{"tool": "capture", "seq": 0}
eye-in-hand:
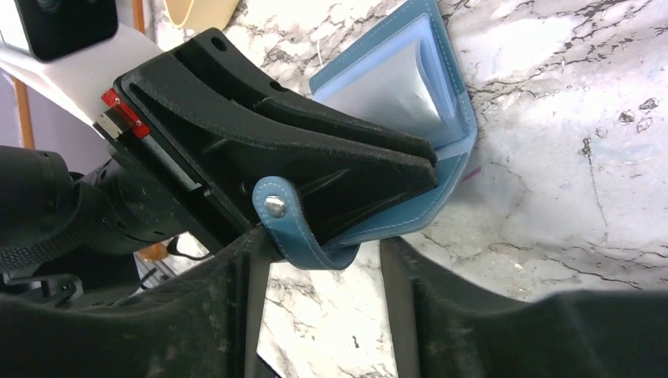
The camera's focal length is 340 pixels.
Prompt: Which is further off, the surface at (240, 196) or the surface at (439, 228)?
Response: The farther one is the surface at (439, 228).

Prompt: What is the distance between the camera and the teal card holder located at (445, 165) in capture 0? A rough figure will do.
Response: The teal card holder located at (445, 165) in capture 0 sits about 16 cm away.

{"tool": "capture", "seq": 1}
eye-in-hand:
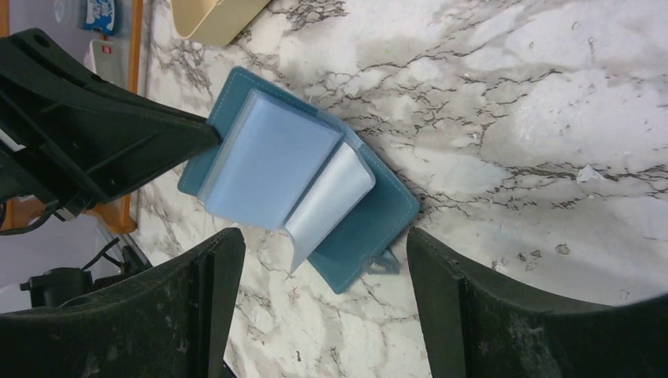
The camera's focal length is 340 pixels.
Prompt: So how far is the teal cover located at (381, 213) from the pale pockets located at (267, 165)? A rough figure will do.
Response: My estimate is 8 cm.

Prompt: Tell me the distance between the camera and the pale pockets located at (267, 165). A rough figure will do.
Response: The camera is 23 cm from the pale pockets located at (267, 165).

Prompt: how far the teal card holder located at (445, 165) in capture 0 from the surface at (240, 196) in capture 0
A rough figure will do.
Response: Close to 9 cm.

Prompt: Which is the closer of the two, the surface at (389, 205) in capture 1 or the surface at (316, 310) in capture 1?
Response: Pretty sure it's the surface at (389, 205) in capture 1.

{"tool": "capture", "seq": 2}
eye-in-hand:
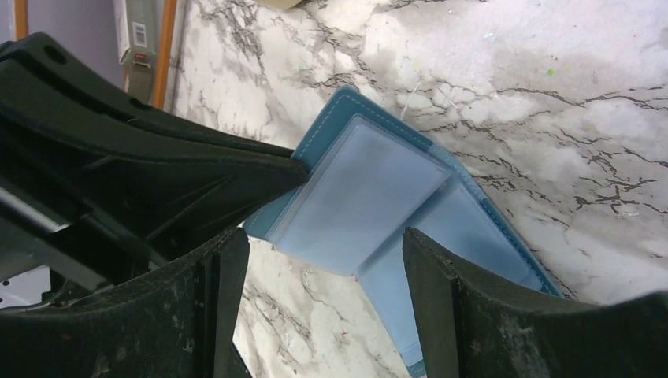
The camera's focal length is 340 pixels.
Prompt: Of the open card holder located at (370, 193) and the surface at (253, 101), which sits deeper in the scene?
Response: The surface at (253, 101) is further.

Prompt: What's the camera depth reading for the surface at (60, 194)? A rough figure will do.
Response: Roughly 12 cm.

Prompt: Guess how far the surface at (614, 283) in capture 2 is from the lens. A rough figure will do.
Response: 14 cm, roughly.

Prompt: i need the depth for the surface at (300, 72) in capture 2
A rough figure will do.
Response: 27 cm from the camera.

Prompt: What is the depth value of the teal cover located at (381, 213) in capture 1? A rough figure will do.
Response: The camera is 23 cm from the teal cover located at (381, 213) in capture 1.

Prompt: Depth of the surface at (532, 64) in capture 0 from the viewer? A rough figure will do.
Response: Somewhere near 15 cm.

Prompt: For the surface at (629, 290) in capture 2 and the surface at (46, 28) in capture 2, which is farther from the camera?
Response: The surface at (46, 28) in capture 2 lies farther out.

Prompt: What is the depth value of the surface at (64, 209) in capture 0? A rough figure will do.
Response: Estimated at 16 cm.

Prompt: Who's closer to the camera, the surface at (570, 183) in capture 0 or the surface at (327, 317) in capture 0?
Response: It's the surface at (570, 183) in capture 0.

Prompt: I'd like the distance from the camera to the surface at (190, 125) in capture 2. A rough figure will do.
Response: That's 16 cm.

